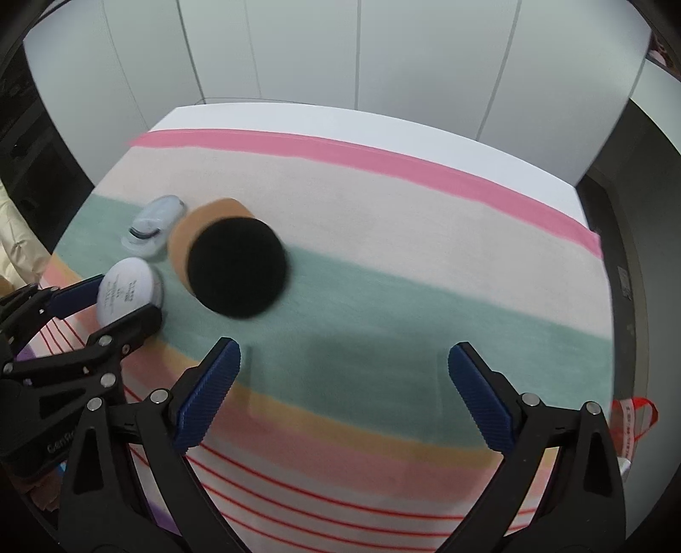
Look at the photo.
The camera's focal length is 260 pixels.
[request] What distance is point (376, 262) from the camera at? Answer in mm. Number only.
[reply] 153
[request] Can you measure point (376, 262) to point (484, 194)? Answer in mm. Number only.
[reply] 113
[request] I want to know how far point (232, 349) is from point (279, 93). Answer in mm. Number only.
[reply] 1170
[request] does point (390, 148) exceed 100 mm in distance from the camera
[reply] yes
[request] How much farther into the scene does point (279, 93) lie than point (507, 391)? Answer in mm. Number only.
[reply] 866
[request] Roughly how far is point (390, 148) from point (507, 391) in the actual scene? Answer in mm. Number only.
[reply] 199
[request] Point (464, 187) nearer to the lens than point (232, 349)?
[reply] no
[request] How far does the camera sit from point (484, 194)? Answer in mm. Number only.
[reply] 181
